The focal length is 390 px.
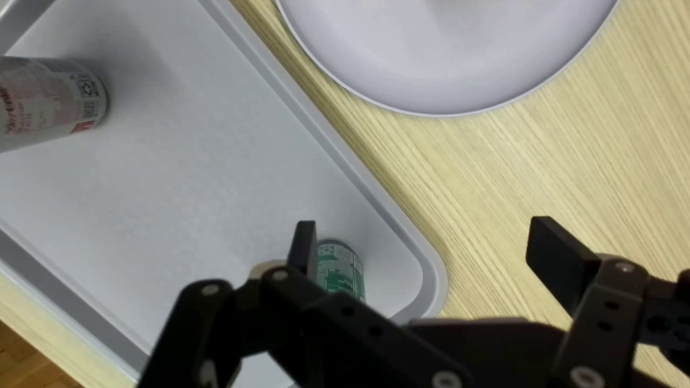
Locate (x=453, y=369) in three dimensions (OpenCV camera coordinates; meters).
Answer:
(0.019, 0.032, 0.070)

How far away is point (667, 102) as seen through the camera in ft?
1.050

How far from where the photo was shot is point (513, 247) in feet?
1.173

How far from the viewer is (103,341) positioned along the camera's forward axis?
36.5cm

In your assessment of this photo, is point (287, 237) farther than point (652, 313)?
Yes

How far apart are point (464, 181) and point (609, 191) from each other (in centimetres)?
12.8

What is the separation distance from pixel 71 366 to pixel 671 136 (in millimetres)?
591

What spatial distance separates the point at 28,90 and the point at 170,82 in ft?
0.309

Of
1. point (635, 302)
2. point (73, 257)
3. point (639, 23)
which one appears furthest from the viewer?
point (73, 257)

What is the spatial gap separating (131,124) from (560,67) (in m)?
0.340

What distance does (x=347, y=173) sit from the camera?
33.0 cm

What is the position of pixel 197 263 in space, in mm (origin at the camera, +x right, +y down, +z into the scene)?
(-137, 67, 356)

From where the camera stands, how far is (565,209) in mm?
347

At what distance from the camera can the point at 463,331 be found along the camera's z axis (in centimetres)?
9.1

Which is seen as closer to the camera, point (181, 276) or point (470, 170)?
point (470, 170)

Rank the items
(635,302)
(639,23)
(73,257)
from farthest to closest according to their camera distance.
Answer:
(73,257) > (639,23) > (635,302)

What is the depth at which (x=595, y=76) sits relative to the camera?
0.314m

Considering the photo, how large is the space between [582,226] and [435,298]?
0.480 feet

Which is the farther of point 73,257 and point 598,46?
point 73,257

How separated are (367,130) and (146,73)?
17.9 centimetres

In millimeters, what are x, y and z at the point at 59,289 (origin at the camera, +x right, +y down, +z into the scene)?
(-263, 91, 357)

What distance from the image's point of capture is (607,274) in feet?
0.350

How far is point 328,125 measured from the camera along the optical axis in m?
0.305
